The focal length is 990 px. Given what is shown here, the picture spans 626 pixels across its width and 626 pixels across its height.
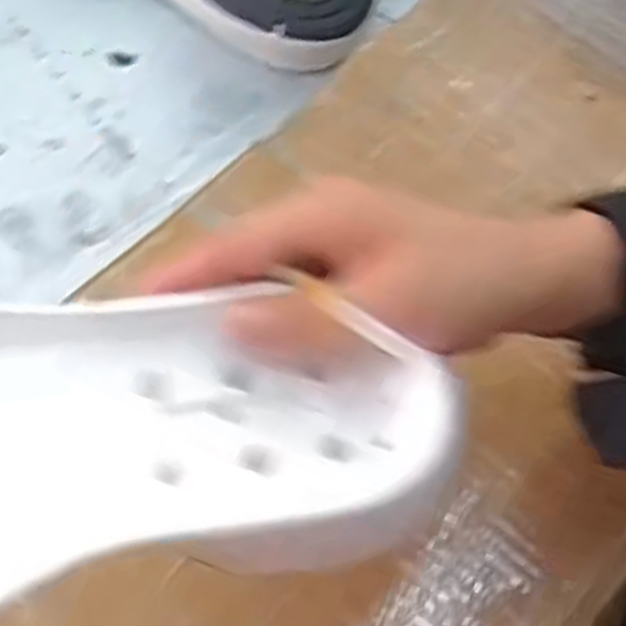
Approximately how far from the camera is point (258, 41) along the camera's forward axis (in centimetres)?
52.7

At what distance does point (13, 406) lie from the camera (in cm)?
28.4

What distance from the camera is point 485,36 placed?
51.8cm

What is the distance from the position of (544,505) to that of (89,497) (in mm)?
206

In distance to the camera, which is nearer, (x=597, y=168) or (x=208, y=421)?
(x=208, y=421)

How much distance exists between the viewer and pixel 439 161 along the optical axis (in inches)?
18.97

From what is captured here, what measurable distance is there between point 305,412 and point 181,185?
0.24 meters

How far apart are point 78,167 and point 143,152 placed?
0.03 meters

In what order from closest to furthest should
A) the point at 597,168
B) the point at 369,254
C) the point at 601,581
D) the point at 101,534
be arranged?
the point at 101,534 < the point at 369,254 < the point at 601,581 < the point at 597,168

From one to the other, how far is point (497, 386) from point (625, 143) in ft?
0.49

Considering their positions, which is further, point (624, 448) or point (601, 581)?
point (601, 581)

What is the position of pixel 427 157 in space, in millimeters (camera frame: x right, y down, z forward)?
(57, -77, 483)

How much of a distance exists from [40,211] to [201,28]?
0.464 ft

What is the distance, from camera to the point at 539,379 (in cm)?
42.1

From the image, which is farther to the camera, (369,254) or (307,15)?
(307,15)

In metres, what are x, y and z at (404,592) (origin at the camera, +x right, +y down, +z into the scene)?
(0.037, 0.110, 0.390)

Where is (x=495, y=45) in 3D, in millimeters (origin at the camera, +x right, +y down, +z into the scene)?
(97, -142, 517)

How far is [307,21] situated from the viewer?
0.52 meters

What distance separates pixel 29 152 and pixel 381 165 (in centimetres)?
19.1

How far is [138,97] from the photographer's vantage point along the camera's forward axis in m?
0.55

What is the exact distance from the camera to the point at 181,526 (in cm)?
28.4

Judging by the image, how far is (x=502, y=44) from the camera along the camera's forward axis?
1.700 feet

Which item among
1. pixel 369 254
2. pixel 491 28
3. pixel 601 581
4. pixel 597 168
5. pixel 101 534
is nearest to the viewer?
pixel 101 534
